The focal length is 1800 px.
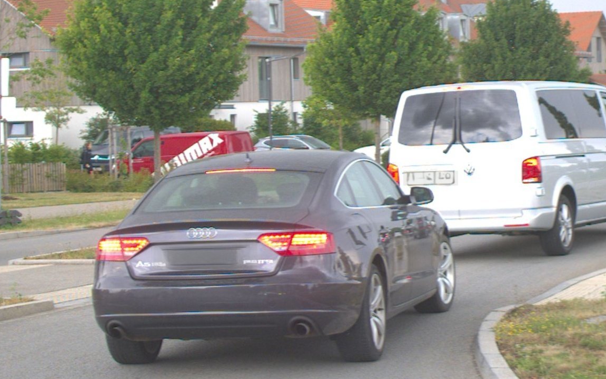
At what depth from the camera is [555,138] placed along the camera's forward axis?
1950 centimetres

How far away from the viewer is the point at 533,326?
42.5 feet

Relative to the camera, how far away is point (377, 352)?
37.5ft

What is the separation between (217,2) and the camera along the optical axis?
4084cm

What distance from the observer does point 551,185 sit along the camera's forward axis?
19.2m

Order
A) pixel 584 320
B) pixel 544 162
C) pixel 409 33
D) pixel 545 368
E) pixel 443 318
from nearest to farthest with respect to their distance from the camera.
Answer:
pixel 545 368 < pixel 584 320 < pixel 443 318 < pixel 544 162 < pixel 409 33

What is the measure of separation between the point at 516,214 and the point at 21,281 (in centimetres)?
530

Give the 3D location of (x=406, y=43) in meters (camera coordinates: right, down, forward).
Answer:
(2.95, -4.13, 51.44)

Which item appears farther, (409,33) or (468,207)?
(409,33)

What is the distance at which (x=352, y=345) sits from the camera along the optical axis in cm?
1149

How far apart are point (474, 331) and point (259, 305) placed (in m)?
3.07

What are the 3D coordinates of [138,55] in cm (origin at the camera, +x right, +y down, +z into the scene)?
(-373, -301, 4080)

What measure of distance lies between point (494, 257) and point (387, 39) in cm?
3148

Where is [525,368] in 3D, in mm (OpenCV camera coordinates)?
(1333, 1063, 10804)

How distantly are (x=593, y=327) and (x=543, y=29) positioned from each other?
50.6 meters

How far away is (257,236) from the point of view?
11050 millimetres

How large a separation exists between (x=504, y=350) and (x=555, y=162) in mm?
7872

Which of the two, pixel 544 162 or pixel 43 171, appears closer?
pixel 544 162

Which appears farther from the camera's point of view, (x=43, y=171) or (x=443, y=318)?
(x=43, y=171)

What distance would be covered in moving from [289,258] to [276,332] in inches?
17.9

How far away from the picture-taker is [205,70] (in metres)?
40.6

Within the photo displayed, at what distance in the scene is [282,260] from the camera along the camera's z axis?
36.1 feet

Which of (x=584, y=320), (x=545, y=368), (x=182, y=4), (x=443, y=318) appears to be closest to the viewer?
(x=545, y=368)
